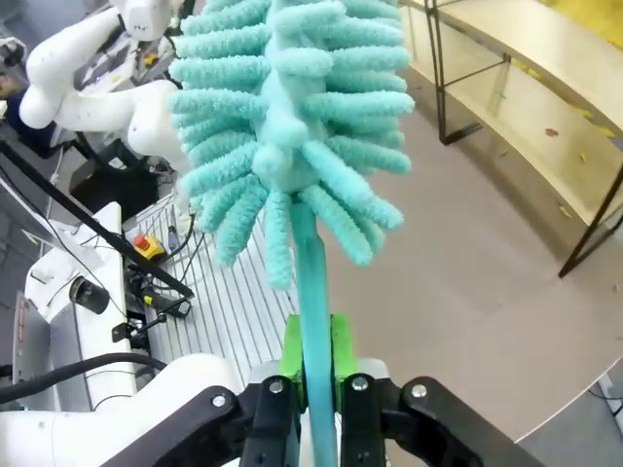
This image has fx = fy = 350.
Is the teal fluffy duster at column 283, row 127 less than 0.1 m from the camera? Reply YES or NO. YES
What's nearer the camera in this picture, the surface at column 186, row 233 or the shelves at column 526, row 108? shelves at column 526, row 108
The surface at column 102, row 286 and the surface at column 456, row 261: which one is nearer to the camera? surface at column 456, row 261
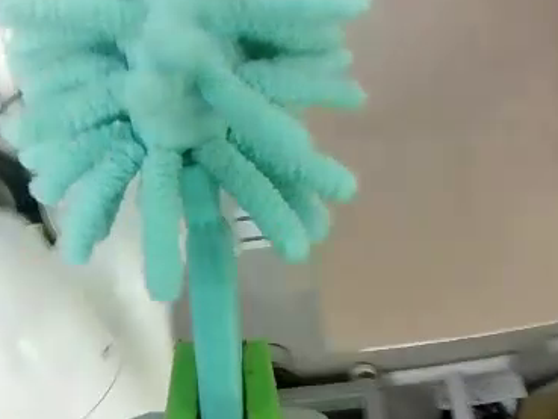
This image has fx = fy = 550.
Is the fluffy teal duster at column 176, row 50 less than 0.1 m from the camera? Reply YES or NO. YES
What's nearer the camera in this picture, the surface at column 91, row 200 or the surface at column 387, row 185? surface at column 91, row 200
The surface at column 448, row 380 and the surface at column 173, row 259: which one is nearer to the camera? surface at column 173, row 259
